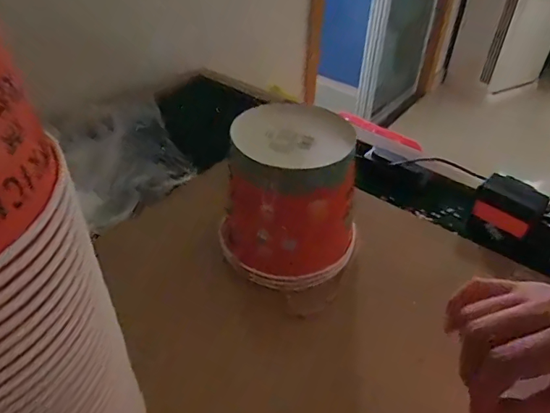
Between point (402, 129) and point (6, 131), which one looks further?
point (402, 129)

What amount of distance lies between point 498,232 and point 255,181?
330 millimetres

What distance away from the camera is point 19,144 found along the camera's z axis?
18.6 cm

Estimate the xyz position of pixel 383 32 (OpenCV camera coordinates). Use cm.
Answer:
(50.9, -80.8, 210.2)

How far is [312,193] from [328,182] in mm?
19

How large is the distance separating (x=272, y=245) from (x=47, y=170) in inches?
11.09

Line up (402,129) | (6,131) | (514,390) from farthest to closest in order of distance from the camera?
(402,129)
(514,390)
(6,131)

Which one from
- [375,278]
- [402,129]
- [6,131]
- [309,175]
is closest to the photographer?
[6,131]

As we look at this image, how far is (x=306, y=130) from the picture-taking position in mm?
479

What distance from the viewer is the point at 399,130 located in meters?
2.449

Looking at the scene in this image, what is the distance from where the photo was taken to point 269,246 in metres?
0.469

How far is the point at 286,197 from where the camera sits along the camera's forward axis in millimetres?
441

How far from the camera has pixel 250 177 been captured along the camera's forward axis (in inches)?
17.50

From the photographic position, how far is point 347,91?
7.660 feet

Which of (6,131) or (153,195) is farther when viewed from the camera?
(153,195)

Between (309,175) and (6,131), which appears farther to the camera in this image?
(309,175)

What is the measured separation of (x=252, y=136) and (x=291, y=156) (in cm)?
4.4

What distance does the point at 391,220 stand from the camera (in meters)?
0.582

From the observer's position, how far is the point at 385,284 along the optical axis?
567mm

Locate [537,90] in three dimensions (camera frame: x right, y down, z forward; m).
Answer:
(1.428, -0.632, 2.421)

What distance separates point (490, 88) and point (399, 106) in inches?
18.19

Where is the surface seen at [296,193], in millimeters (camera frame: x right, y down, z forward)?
(21, -12, 437)

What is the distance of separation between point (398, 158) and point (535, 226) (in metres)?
0.208
